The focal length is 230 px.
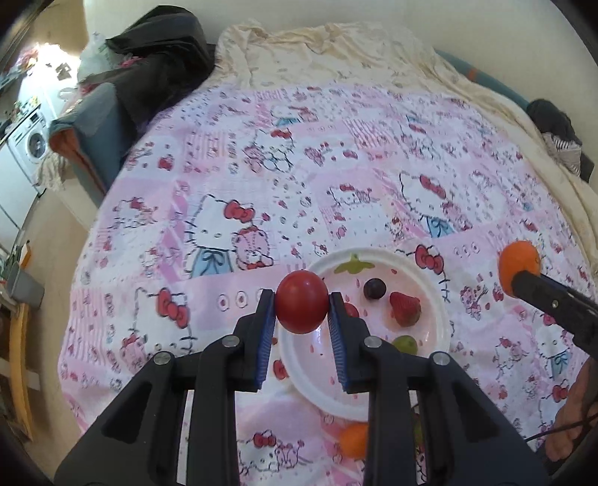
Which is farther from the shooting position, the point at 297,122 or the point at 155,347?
the point at 297,122

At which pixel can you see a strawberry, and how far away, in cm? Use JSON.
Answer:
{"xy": [404, 308], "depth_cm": 23.4}

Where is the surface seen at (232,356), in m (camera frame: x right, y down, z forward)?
(-0.024, 0.042, 0.072)

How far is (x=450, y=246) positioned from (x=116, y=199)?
0.503 metres

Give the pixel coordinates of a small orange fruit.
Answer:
(354, 439)

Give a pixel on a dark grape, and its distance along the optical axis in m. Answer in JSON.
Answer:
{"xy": [374, 288], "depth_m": 0.254}

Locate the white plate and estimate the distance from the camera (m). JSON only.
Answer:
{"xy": [443, 317], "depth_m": 0.228}

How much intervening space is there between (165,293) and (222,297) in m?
0.068

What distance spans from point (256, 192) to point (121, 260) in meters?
0.217

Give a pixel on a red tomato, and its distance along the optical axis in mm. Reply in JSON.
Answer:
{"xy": [302, 306], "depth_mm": 108}

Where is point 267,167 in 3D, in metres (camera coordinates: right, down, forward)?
(-0.055, -0.119, 0.365)

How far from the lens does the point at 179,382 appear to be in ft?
0.205

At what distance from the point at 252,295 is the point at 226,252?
60 millimetres

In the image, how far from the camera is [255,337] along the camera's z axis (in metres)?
0.082

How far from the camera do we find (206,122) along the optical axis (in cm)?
41.7

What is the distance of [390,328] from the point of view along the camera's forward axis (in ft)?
0.804

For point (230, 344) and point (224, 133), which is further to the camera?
point (224, 133)

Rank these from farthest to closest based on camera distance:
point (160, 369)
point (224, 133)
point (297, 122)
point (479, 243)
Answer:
point (297, 122) > point (224, 133) > point (479, 243) > point (160, 369)

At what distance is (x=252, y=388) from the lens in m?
0.066

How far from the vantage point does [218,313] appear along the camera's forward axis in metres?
0.232

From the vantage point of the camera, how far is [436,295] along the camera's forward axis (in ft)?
0.804

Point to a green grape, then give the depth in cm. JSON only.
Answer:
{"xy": [405, 344], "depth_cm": 21.1}

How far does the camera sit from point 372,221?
1.025 ft
